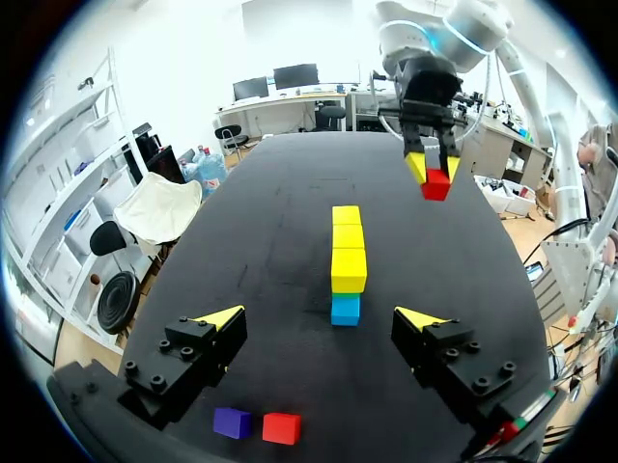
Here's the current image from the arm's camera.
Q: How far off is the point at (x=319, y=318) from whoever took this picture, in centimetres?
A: 23.2
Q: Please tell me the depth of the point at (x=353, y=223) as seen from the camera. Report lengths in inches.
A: 8.5
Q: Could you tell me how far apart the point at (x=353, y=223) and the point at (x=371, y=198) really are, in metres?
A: 0.197
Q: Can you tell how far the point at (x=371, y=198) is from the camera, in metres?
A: 0.390
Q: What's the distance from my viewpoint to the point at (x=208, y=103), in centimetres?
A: 207.1
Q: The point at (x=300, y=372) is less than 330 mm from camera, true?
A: yes
